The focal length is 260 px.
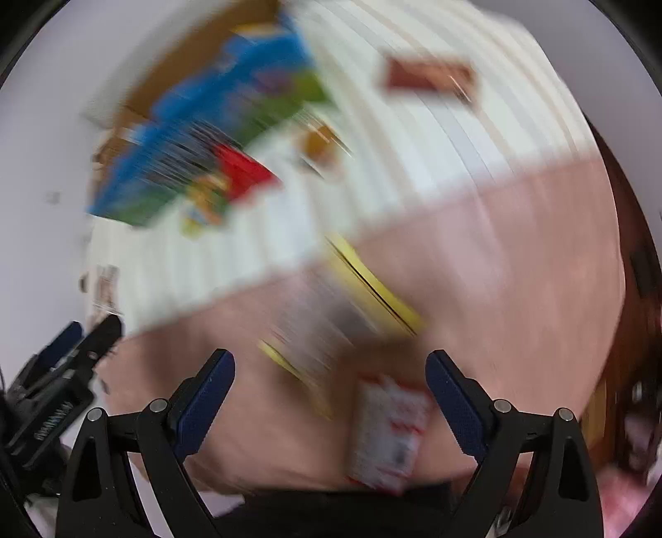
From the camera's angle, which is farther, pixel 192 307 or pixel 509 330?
pixel 192 307

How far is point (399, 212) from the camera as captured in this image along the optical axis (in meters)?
0.199

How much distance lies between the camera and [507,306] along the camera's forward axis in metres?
0.180

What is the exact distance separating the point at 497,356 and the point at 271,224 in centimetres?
23.8

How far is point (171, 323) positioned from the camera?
0.275 m

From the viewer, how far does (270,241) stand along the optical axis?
8.91 inches

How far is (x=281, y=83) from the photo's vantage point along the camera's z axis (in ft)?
0.569

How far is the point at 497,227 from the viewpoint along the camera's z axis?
0.593ft

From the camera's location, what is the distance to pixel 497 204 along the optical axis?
0.588 feet

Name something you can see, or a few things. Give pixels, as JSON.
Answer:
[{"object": "red-and-white packet", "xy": [387, 430]}]

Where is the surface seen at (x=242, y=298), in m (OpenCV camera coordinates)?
(-0.084, 0.016, 0.235)

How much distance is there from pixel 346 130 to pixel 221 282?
194mm

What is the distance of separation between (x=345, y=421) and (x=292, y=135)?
27.9cm

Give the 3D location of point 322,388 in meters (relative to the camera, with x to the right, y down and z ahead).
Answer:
(-0.006, 0.094, 0.211)

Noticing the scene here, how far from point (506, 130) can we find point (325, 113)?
0.183 m

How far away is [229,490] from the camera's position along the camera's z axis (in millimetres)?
241
